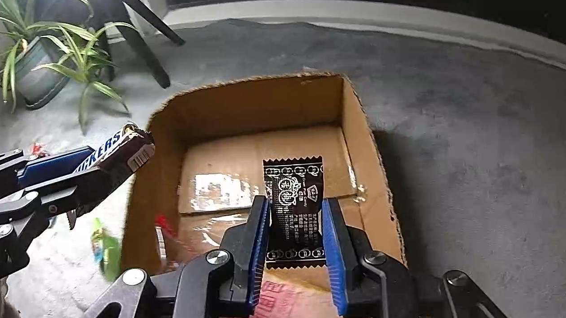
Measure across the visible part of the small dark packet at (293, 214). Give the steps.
Physical size ≈ 5.0 cm
Edge pixels: (292, 159), (295, 267)
Apparent size = sqrt((295 - 292)^2 + (267 - 159)^2) = 108 px
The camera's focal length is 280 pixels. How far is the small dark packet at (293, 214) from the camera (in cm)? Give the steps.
Distance = focal length * physical size / apparent size = 280 * 5.0 / 108 = 13.0 cm
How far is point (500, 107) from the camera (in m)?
0.26
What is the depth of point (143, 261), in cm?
16.2
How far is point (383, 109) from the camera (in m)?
0.27
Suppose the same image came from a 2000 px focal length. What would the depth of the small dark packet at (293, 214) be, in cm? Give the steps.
Distance = focal length * physical size / apparent size = 2000 * 5.0 / 108 = 92.6 cm
